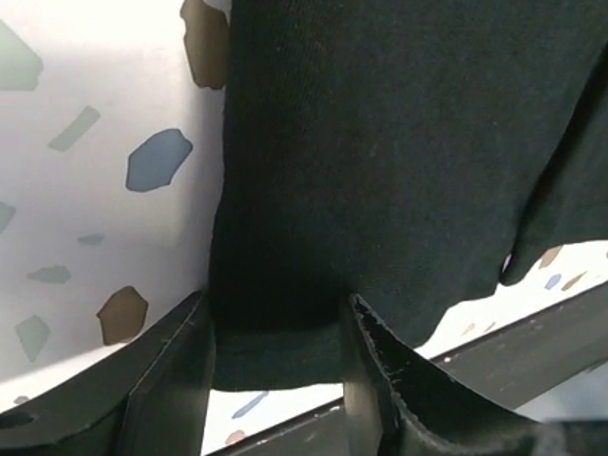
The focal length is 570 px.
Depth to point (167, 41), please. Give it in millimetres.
98
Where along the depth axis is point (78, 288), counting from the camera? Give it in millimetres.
125
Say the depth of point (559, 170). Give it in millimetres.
194
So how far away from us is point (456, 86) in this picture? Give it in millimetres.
141
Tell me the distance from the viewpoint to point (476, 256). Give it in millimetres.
202
